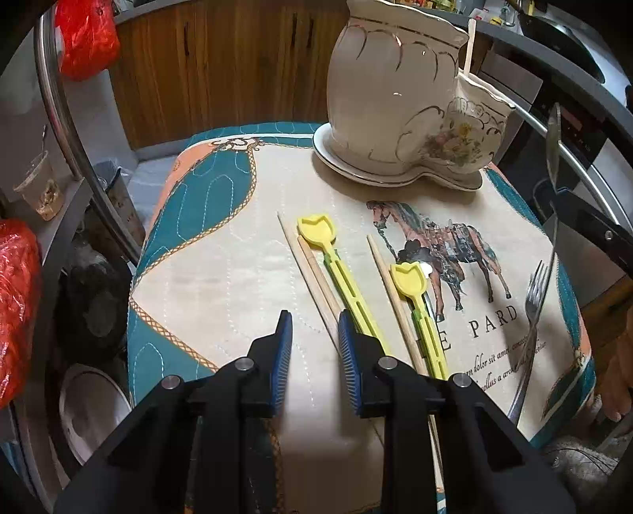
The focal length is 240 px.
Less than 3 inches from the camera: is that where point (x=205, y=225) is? no
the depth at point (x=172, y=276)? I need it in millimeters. 131 millimeters
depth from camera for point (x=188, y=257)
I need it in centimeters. 14.0 centimeters
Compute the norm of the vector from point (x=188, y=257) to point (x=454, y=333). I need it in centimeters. 18.0 centimeters
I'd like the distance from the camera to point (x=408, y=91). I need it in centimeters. 11.1 centimeters
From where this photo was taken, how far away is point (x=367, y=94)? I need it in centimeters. 12.3 centimeters
